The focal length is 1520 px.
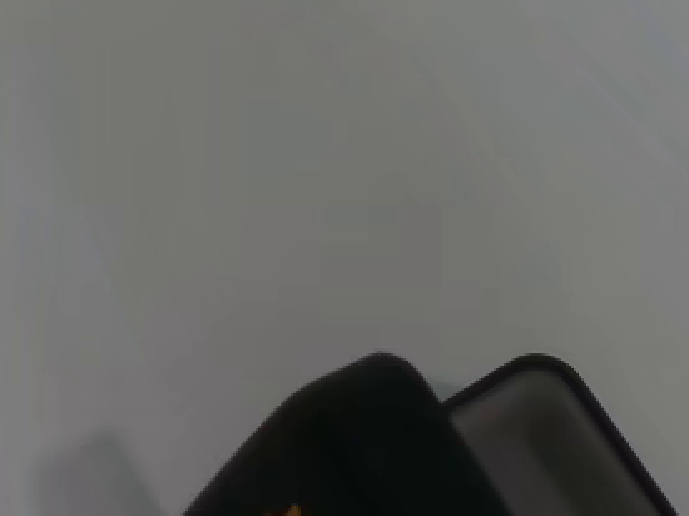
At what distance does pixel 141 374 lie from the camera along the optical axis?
1.021 ft

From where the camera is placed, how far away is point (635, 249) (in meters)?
0.352

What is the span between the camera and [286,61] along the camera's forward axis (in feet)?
1.155

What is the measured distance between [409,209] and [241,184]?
38 mm

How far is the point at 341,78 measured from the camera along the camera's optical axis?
35.4 centimetres

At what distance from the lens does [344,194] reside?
34.0 cm

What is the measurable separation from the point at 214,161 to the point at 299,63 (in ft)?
0.113

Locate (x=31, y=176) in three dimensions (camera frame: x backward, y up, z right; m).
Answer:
(-0.323, 0.017, -0.067)

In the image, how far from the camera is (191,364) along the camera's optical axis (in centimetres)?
31.5

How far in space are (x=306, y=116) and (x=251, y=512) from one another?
123 millimetres

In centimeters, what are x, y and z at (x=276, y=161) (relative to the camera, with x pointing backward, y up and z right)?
(-34.0, 2.2, -1.5)

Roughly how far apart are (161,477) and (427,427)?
3.60 inches

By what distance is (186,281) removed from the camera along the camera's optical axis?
32.2 centimetres

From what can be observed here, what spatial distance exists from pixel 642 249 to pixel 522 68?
5.2 cm

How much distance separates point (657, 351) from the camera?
1.122ft

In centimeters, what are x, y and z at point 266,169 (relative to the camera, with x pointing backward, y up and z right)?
(-33.8, 2.0, -1.7)

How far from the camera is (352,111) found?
35.1cm

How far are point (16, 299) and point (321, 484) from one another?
0.105m
